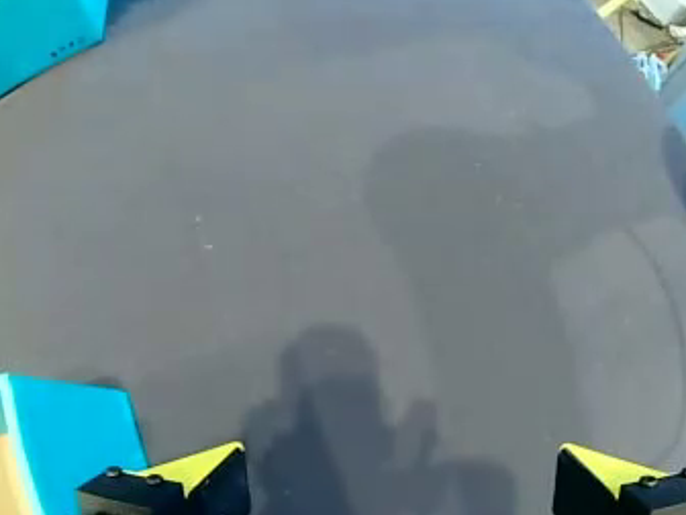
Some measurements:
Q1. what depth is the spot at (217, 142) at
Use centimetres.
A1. ~37.4 centimetres

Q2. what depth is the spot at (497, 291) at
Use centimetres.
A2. ~33.0 centimetres

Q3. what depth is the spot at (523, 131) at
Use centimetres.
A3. ~38.1 centimetres

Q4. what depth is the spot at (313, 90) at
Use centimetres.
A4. ~39.3 centimetres

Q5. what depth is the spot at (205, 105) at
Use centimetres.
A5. ~38.9 centimetres

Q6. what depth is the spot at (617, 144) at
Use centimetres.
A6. ~38.2 centimetres

